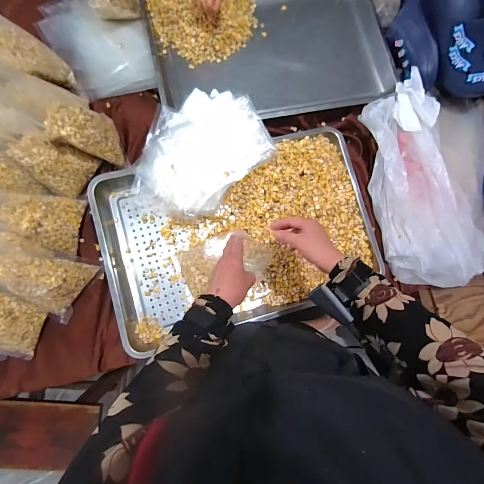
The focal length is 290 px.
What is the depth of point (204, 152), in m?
0.627
